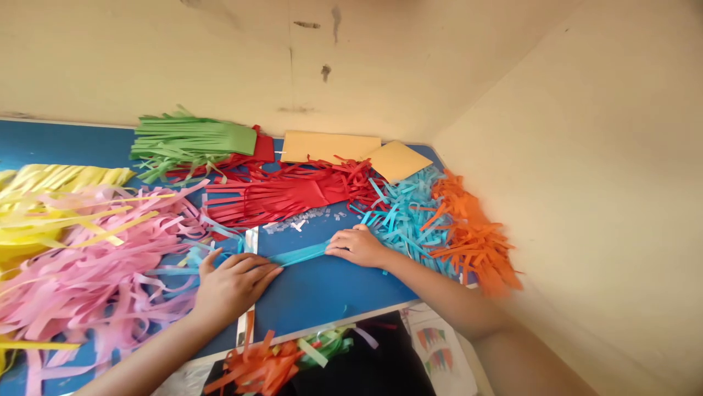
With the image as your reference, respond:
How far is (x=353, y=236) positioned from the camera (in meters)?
0.334

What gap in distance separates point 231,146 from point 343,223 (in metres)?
0.352

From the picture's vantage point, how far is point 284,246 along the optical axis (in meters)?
0.349

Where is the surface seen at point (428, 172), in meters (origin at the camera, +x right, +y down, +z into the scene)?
(0.224, -0.103, 0.538)

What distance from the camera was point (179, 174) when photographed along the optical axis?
0.365m

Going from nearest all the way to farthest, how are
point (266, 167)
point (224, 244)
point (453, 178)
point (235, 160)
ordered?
point (224, 244) < point (235, 160) < point (266, 167) < point (453, 178)

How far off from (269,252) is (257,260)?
4.8cm

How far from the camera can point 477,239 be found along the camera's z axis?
1.370ft

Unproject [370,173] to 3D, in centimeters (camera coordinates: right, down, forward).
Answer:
(4.1, -9.2, 49.1)

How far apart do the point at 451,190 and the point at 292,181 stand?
17.96 inches

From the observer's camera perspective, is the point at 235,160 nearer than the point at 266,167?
Yes

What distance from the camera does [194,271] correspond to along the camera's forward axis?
0.277m

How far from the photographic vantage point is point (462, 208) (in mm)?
451

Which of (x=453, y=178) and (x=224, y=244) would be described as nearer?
(x=224, y=244)

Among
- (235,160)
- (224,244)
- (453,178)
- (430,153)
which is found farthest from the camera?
(430,153)

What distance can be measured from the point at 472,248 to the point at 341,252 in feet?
1.040

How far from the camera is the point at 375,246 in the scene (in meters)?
0.333

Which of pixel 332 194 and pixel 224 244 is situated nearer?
pixel 224 244

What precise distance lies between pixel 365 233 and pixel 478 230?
0.291 metres

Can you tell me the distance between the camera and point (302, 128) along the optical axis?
508 millimetres

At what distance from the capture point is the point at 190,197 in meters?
0.359

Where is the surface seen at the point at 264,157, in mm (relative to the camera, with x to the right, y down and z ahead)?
(-235, -139, 445)

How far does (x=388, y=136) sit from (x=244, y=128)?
43.0 centimetres
